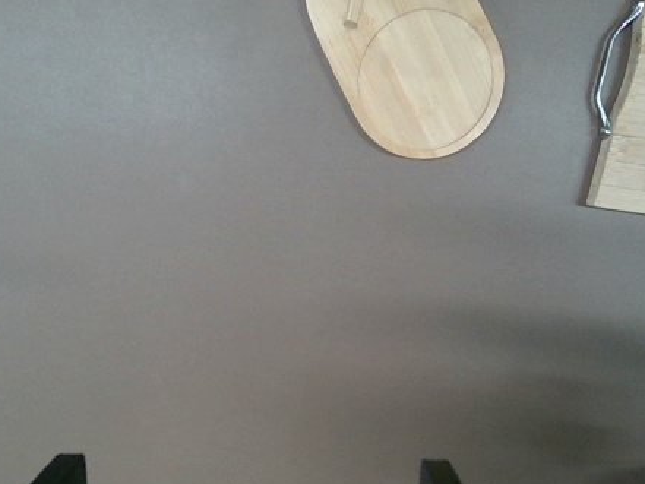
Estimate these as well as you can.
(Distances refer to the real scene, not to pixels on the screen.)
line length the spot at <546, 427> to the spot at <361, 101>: 0.38m
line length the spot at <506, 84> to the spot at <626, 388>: 0.33m
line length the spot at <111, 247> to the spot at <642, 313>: 0.53m
